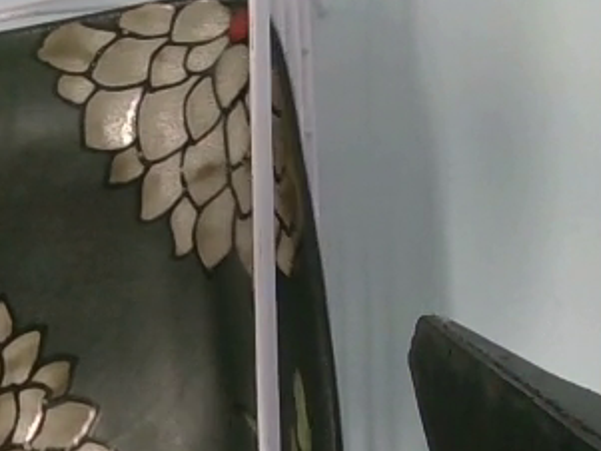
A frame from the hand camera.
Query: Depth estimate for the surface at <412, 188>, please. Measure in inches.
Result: 11.6 in
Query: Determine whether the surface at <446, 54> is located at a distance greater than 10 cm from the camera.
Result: Yes
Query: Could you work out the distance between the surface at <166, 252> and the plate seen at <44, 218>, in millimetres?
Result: 41 mm
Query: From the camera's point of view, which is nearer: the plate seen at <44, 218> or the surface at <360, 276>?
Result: The plate seen at <44, 218>
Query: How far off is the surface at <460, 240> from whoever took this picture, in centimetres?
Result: 28.7 cm
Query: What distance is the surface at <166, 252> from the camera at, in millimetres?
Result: 224 mm
